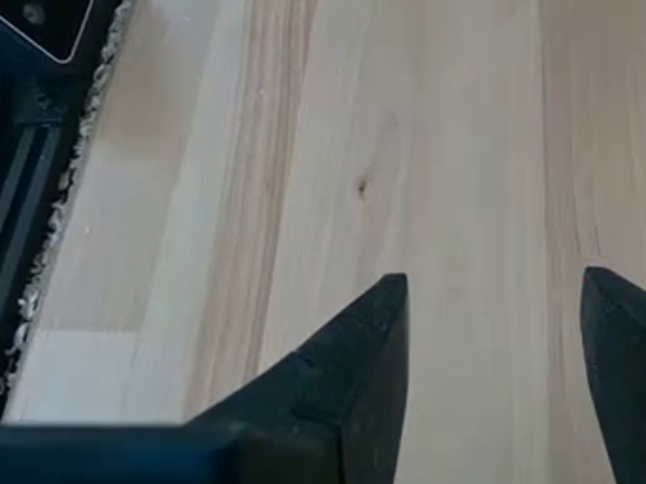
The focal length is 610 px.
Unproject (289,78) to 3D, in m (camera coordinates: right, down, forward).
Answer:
(-0.013, -0.067, 0.253)

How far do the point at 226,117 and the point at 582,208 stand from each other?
0.145 metres

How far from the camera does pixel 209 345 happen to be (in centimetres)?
22.2

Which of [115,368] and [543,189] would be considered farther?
[115,368]

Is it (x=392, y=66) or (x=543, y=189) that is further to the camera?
(x=392, y=66)

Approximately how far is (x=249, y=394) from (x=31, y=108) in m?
0.254

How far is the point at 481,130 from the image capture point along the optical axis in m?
0.215

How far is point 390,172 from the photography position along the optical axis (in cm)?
22.2

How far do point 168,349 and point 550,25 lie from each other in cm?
18.4

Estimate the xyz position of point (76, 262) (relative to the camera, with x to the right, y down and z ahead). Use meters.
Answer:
(-0.092, 0.007, 0.254)

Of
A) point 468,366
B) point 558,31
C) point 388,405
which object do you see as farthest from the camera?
point 558,31

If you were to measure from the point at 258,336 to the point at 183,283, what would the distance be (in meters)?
0.037

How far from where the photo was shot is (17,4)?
25.3cm

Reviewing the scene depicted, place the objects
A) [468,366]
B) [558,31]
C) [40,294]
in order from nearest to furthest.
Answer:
[468,366] → [558,31] → [40,294]

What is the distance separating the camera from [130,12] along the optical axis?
297 millimetres

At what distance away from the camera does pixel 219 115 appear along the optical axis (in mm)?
257

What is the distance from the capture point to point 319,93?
0.245 meters

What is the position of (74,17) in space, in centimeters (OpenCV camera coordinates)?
(-10.4, -9.6, 27.5)

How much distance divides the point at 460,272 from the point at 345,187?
0.054 meters

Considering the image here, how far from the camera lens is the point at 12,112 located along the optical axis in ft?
0.934

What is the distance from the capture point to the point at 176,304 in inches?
9.15

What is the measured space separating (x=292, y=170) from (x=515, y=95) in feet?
0.289
